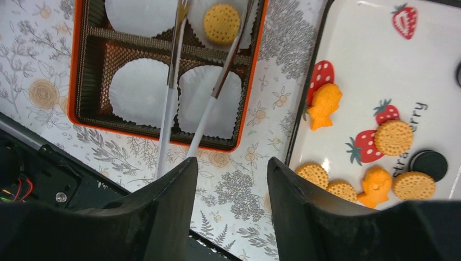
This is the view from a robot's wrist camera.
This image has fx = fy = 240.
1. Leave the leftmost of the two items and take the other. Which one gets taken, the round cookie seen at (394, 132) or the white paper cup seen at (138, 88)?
the round cookie
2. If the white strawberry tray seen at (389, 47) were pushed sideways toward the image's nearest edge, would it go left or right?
right
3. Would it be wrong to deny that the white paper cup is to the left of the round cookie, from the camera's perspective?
yes
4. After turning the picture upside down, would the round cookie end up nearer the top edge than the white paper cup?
yes
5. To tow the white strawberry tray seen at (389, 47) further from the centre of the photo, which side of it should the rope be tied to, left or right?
right
